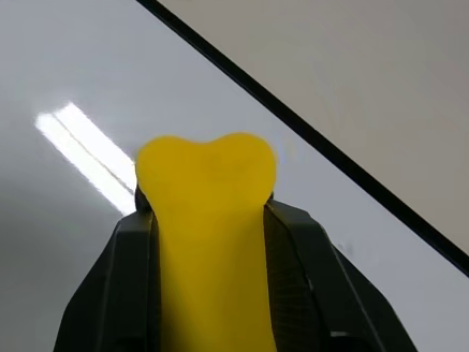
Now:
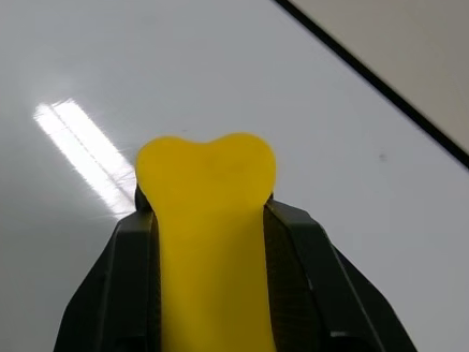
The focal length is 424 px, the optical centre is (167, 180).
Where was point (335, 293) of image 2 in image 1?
on the gripper
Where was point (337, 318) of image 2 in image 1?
on the gripper
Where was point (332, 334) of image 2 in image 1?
on the gripper
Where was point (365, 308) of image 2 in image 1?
on the gripper
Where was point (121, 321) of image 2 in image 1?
on the gripper
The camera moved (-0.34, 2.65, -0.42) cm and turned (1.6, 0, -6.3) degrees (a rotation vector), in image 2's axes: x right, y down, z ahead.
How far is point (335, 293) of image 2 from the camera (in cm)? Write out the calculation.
In image 1: it moves with the camera, so can't triangulate
Estimated depth ≈ 6.6 cm
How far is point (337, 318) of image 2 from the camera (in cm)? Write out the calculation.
In image 1: it moves with the camera, so can't triangulate
Estimated depth ≈ 6.3 cm
